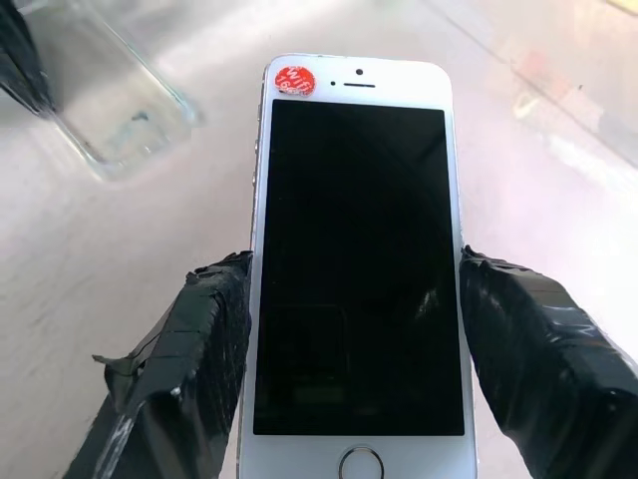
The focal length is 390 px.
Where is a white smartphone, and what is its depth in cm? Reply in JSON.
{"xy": [358, 270], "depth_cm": 9.9}
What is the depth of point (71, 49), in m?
0.223
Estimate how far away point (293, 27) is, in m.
0.237
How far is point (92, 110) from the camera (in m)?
0.208
